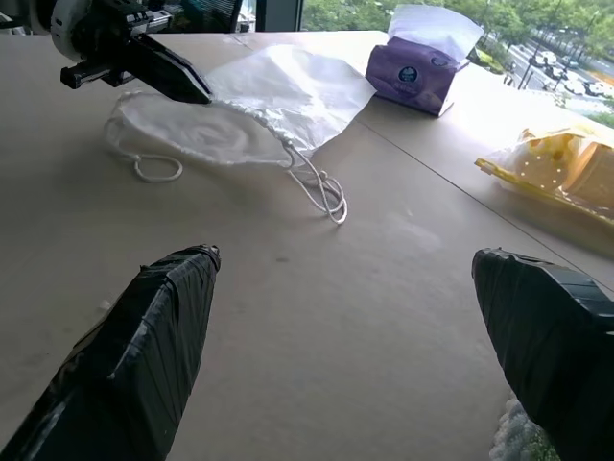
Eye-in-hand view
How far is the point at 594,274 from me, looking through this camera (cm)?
29.0 centimetres
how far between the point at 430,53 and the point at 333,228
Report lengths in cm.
33.0 centimetres
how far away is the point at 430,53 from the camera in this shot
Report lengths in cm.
48.7 centimetres
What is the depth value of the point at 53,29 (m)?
0.276 metres
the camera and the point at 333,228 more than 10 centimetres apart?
yep
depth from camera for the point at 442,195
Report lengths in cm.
35.5 centimetres
